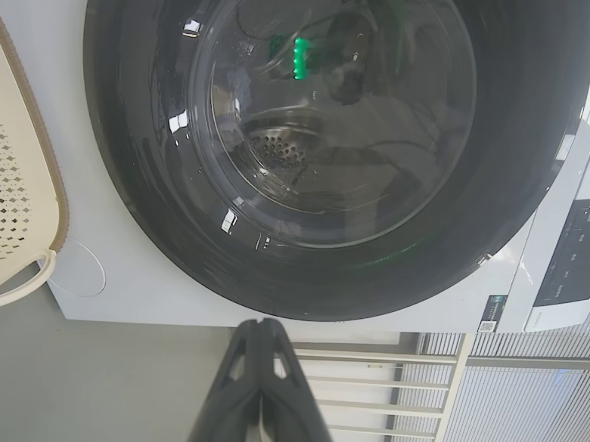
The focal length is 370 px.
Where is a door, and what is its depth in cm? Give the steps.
Pixel: (149, 190)
Endpoints: (104, 160), (555, 160)
Apparent size = 555 - 104 = 451 px
Physical size ≈ 44.6 cm
Depth = focal length * physical size / apparent size = 370 * 44.6 / 451 = 36.6 cm
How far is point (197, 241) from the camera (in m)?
0.432
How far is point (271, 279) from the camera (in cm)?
45.3
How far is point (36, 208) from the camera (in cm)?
44.4
